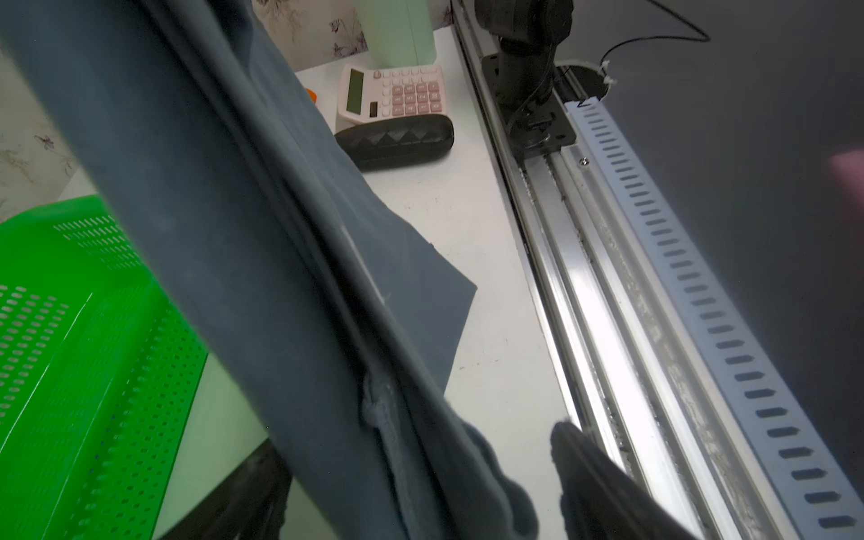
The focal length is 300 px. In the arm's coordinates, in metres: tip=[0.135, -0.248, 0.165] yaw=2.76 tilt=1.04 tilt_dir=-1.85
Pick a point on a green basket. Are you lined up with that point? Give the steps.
Green basket: at (103, 355)
Going straight down, the gripper lands at: (462, 457)
Offset right in the picture ≈ -0.382 m
Offset up in the picture ≈ 0.092 m
Picture right, in the arm's axes = (cos(yaw), sin(yaw)) = (cos(2.76), sin(2.76)) = (-0.928, 0.372)
Picture up, in the arm's axes = (-sin(yaw), cos(yaw)) = (-0.372, -0.928)
Move = offset right × picture right + offset up × picture up = -0.382 × (-0.928, 0.372) + 0.092 × (-0.372, -0.928) = (0.320, -0.227) m
Target = tip + move = (0.135, -0.248) + (0.320, -0.227) = (0.455, -0.475) m
Length of the move = √(0.320² + (-0.227)²) = 0.392 m
Lined up (within 0.02 m)? 0.392 ≥ 0.02, so no
